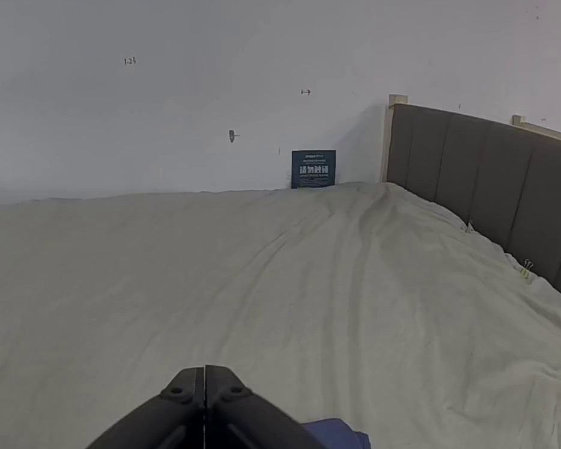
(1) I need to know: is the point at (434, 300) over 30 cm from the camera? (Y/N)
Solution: Y.
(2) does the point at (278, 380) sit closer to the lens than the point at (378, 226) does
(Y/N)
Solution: Y.
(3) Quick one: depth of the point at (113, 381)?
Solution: 37.2 cm.
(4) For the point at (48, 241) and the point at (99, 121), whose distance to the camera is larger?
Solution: The point at (99, 121).
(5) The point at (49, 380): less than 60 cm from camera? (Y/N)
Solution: Y.
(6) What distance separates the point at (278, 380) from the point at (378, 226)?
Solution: 53.4 cm.
